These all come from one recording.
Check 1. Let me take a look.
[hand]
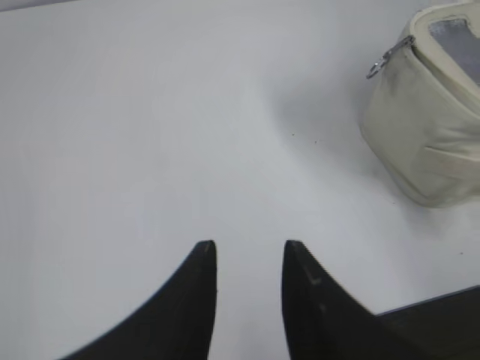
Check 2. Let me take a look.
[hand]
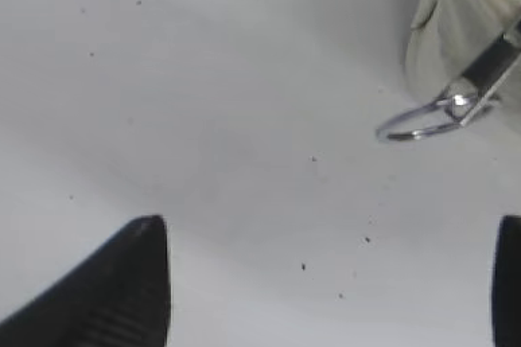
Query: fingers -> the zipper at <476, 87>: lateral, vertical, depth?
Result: Right: 3.3 cm, up: 2.1 cm, forward: 3.7 cm.
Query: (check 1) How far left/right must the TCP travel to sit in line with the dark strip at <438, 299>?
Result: Right: 17.9 cm.
